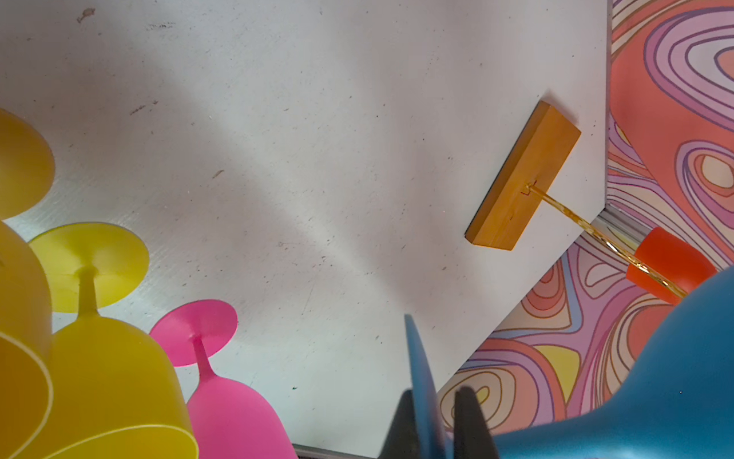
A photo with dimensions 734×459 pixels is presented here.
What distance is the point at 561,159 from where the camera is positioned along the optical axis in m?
0.558

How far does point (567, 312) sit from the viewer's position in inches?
31.82

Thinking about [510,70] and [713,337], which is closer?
[713,337]

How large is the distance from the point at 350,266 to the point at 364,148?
14.3 centimetres

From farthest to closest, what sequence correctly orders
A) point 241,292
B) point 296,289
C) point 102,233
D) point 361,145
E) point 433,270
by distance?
point 433,270
point 296,289
point 241,292
point 361,145
point 102,233

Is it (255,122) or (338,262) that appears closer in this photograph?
(255,122)

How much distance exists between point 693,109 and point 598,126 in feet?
0.460

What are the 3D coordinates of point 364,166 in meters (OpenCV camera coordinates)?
(0.000, -0.061, 0.399)

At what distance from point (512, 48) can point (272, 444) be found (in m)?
0.427

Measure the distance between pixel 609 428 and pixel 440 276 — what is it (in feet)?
1.614

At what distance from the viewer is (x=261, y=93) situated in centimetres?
31.1

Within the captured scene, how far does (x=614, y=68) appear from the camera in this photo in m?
0.562

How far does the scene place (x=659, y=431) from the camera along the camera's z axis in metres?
0.086

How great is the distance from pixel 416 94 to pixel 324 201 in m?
0.139

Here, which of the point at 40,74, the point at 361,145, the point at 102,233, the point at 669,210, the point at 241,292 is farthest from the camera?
the point at 669,210

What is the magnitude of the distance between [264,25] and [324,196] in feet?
0.512

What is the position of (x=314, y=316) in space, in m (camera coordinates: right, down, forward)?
(-0.058, 0.094, 0.482)

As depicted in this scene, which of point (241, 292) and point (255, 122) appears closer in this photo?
point (255, 122)

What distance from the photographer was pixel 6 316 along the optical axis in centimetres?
15.2

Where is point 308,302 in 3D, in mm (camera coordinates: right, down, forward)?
(-63, 76, 465)

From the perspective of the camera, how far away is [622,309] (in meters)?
0.755

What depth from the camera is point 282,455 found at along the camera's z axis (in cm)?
30.2

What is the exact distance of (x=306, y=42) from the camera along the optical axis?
30.4 cm
